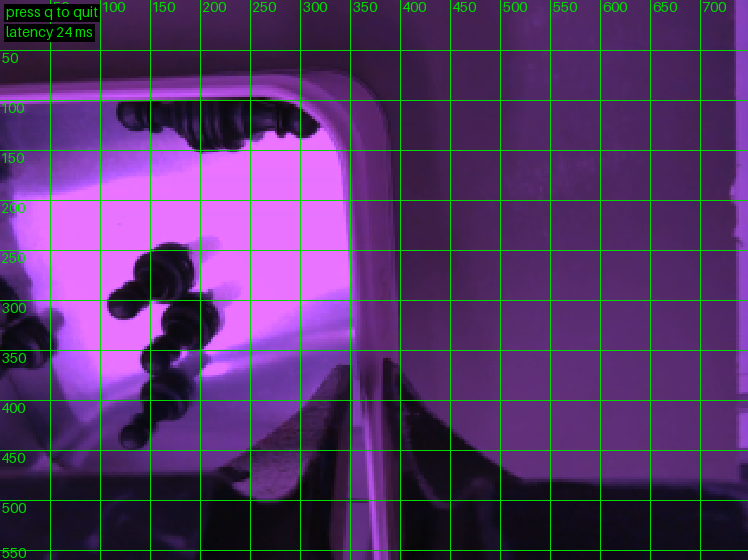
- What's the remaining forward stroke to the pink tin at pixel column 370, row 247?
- 1.1 centimetres
